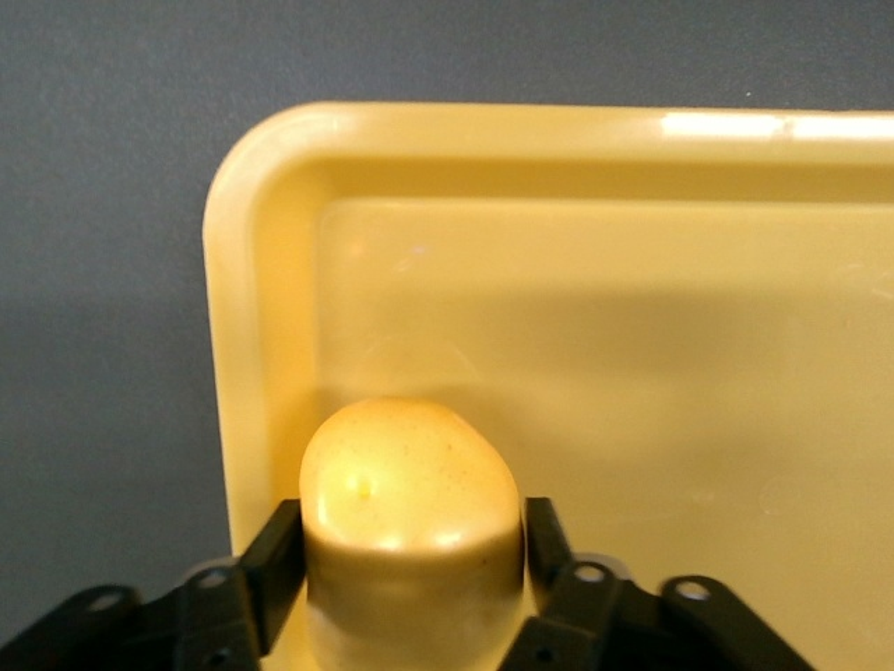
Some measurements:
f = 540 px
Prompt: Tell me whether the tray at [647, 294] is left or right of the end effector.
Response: right

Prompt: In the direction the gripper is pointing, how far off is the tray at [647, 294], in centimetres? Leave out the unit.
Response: 3.0

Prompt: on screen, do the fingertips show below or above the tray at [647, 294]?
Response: below

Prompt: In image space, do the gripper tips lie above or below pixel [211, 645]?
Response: above

